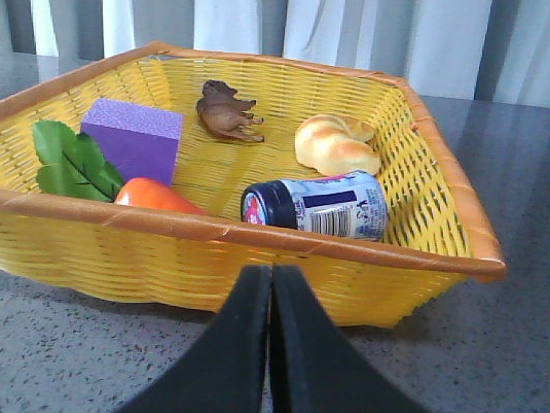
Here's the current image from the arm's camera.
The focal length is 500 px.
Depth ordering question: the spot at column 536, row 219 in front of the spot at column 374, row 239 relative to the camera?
No.
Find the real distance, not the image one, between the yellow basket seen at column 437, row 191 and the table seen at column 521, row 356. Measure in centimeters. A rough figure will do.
About 10 centimetres.
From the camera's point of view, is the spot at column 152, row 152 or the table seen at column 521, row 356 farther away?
The spot at column 152, row 152.
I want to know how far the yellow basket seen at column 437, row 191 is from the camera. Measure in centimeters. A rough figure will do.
About 31 centimetres.
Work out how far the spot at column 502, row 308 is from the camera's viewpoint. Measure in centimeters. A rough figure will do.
About 32 centimetres.
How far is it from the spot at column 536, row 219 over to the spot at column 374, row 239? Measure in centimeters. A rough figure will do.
About 18 centimetres.
